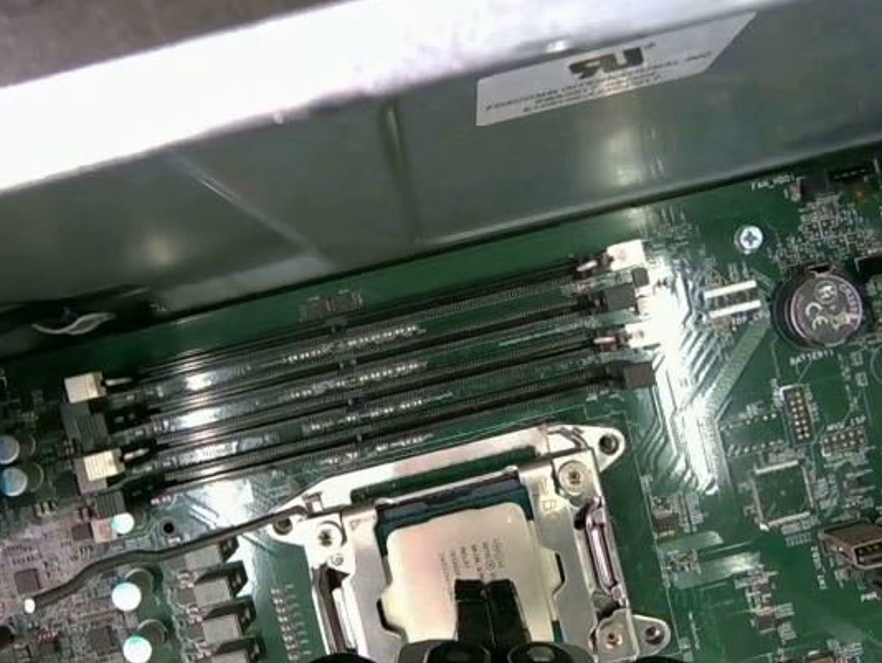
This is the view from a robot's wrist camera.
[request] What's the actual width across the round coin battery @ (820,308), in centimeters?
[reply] 2.4
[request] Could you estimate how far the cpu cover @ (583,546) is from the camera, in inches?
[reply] 7.0
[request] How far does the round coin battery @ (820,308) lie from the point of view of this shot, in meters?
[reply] 0.179
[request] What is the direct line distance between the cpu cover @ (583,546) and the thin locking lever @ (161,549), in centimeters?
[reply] 11.8
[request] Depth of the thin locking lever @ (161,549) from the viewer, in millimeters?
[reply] 184
